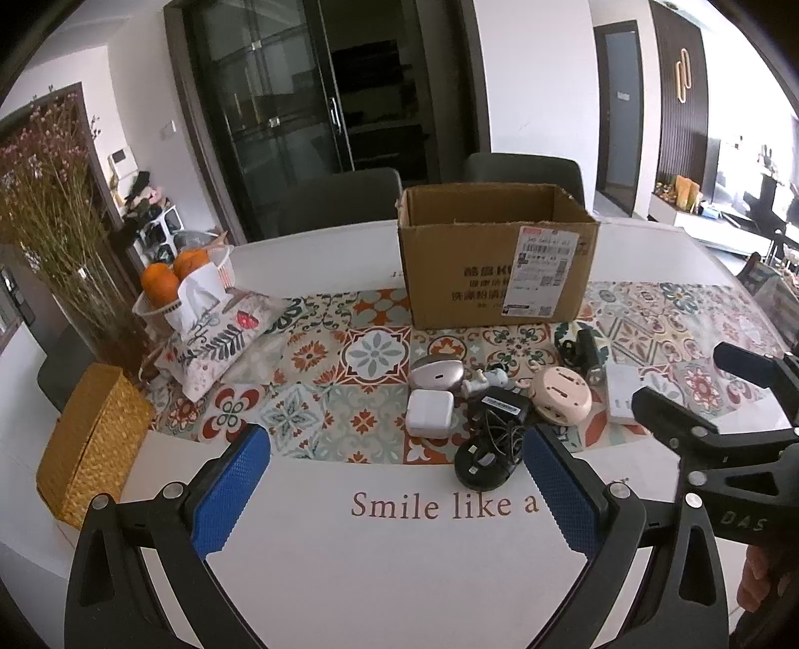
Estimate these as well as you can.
Which would leave more of the scene visible when the robot holds it up to its camera, the cardboard box at x=470, y=242 or the white charger at x=428, y=418? Answer in JSON. -> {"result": "the white charger"}
Which way does the white charger at x=428, y=418 slide in the picture if it's pulled toward the floral tissue pouch at x=195, y=359, right or left? Answer in JSON. -> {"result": "left"}
Would the claim that the cardboard box at x=470, y=242 is smaller than the white charger at x=428, y=418 be incorrect for the real objects? Answer in JSON. -> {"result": "yes"}
Reading the scene left to right like a line of text, which comes first, the white charger at x=428, y=418 or the floral tissue pouch at x=195, y=359? Answer in JSON. -> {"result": "the floral tissue pouch"}
